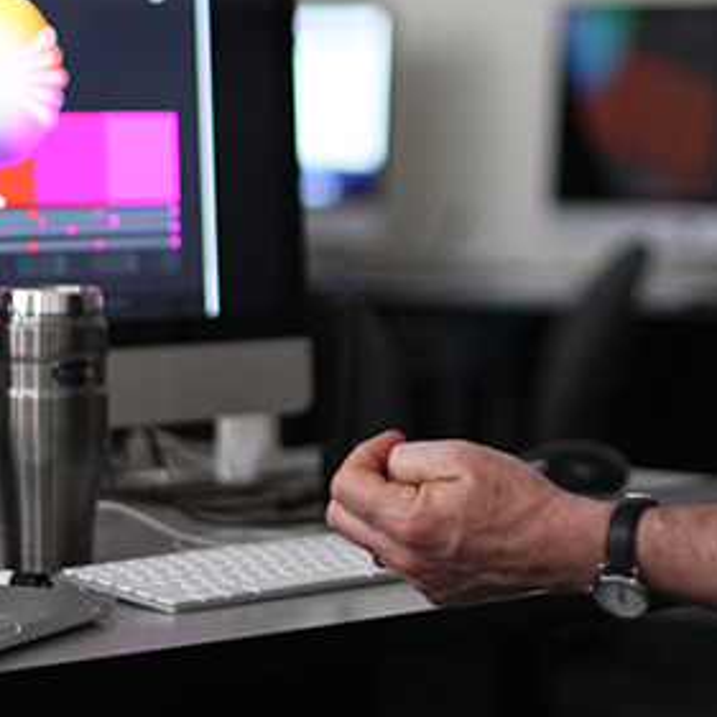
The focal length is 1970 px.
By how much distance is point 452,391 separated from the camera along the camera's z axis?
4238 millimetres

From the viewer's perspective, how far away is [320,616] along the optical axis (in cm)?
123

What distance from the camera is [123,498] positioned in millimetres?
1720

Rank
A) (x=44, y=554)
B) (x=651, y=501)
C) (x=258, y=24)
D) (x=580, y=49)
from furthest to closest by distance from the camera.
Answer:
1. (x=580, y=49)
2. (x=258, y=24)
3. (x=44, y=554)
4. (x=651, y=501)

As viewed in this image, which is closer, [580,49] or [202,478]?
[202,478]

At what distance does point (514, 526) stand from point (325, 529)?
0.50 metres

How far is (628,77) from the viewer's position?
4253mm

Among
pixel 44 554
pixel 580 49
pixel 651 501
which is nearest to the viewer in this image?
pixel 651 501

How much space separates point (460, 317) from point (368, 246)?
0.69 m

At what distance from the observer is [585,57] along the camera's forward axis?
4.32m

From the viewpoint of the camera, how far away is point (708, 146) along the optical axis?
4175 millimetres

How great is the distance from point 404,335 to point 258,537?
8.88 ft

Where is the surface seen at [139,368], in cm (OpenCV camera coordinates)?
(-18, 1, 161)

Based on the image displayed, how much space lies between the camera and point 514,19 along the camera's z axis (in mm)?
4667

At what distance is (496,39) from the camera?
4.69 m

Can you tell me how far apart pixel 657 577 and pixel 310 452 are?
0.99 meters

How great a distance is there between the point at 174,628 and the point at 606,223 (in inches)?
133

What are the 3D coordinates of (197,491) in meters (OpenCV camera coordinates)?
(-0.14, 0.12, 1.77)

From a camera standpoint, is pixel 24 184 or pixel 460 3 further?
pixel 460 3

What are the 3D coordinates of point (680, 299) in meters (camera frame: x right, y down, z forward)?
(0.65, -0.12, 3.95)

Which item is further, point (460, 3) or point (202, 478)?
point (460, 3)

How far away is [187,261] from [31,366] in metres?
0.28

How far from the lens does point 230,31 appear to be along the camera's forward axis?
165 cm
